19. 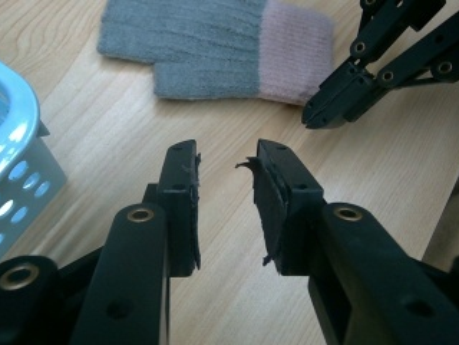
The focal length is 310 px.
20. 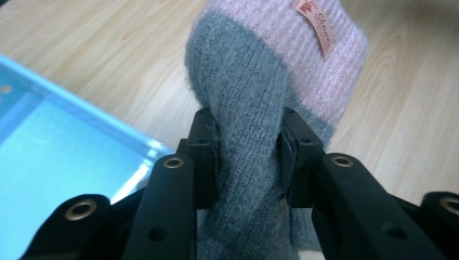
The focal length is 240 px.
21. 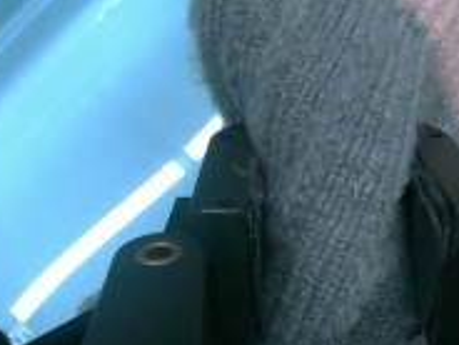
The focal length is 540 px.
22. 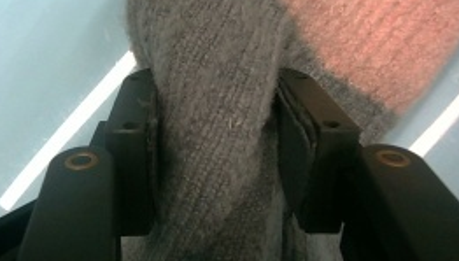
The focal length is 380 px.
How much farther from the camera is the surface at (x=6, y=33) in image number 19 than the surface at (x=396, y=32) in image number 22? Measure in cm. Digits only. 8
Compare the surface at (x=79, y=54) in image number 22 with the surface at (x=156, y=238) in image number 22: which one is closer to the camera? surface at (x=156, y=238) in image number 22
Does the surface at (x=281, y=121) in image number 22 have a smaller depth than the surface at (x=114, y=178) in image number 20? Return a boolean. true
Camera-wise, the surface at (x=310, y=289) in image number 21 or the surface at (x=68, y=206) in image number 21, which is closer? surface at (x=310, y=289) in image number 21
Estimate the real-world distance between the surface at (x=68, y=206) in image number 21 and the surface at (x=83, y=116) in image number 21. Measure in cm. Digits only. 4
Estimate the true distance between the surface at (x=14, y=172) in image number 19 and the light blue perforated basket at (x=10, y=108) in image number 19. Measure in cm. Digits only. 3
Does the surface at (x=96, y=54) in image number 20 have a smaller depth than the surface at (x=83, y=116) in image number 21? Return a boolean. false
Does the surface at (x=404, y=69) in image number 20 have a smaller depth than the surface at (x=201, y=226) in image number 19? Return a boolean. false
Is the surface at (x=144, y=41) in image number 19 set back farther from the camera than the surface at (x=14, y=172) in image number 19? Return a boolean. true
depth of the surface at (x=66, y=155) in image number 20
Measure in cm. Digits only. 25
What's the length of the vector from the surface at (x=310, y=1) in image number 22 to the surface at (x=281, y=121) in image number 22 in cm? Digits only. 4
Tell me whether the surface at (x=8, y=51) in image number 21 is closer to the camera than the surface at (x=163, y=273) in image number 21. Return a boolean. false
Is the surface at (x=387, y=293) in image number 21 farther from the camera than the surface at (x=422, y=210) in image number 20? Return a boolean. true
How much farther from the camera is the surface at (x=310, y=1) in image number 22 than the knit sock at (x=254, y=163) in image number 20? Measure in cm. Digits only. 2
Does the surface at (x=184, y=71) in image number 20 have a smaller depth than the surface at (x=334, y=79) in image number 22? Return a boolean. false
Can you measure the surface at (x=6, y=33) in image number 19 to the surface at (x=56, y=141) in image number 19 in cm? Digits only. 8
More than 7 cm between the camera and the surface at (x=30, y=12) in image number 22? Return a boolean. true
